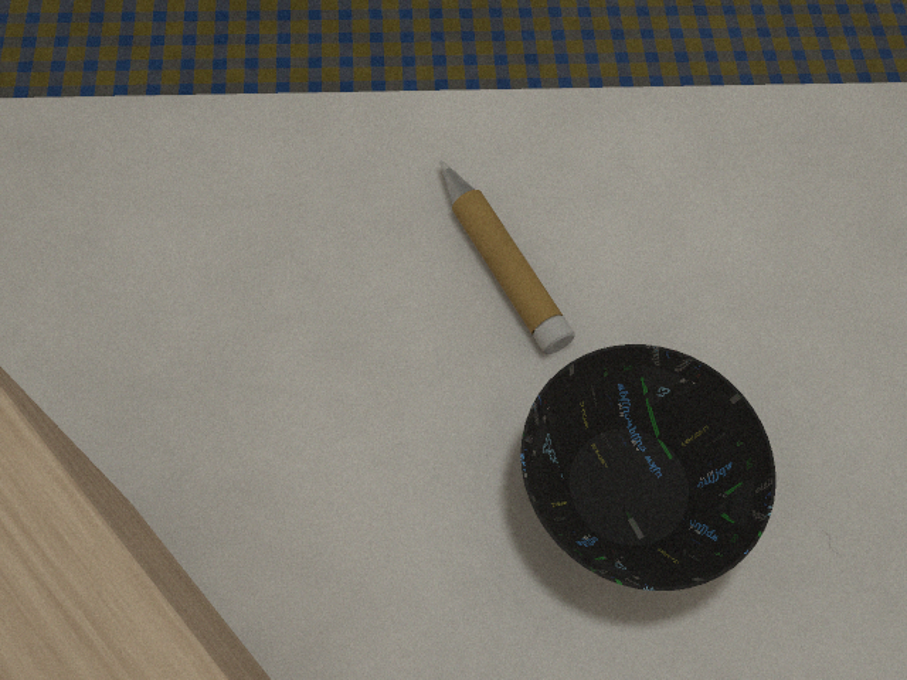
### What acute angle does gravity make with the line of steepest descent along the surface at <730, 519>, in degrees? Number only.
35

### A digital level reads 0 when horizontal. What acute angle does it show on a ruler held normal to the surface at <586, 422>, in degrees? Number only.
39

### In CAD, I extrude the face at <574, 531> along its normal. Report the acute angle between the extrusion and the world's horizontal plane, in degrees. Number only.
37

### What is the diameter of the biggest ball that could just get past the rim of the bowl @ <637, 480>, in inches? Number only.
3.7

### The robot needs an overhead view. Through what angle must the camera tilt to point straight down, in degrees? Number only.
25

